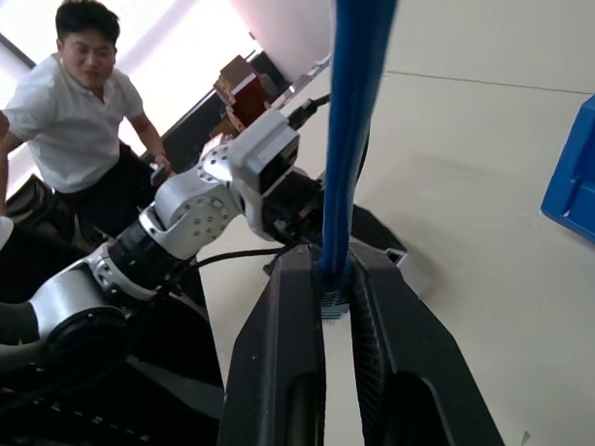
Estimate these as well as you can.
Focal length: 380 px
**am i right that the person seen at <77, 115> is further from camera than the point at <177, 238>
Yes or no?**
Yes.

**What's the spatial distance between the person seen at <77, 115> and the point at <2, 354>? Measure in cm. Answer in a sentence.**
The straight-line distance between the person seen at <77, 115> and the point at <2, 354> is 91.3 centimeters.

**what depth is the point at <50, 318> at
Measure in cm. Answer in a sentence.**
Along the camera's viewing axis, the point at <50, 318> is 29.4 centimeters out.

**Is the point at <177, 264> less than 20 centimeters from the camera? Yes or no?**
No.

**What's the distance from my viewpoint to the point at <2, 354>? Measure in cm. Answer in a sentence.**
From the viewpoint of this photo, the point at <2, 354> is 27.1 centimeters away.

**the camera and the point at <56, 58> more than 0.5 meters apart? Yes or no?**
Yes.

